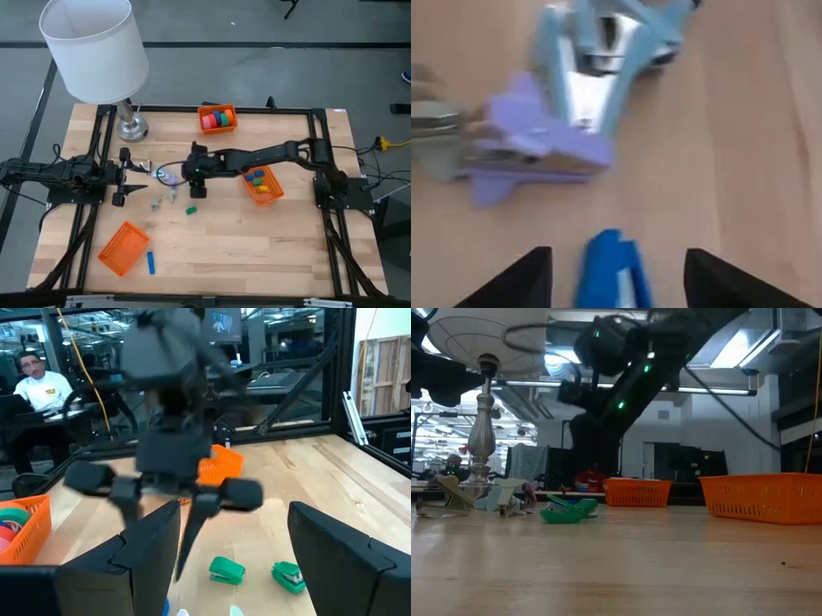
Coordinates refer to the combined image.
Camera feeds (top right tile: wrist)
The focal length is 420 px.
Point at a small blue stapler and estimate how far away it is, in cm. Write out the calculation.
Location: (611, 292)
Opposite edges: (575, 294), (646, 277)
Size in the image = √((646 − 575)² + (294 − 277)²) = 73 px
True size ≈ 2.6 cm
Depth = focal length × true size / size in the image = 420 × 2.6 / 73 = 15.0 cm
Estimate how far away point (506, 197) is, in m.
0.16
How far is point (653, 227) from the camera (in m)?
0.17
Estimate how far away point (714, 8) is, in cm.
21.9
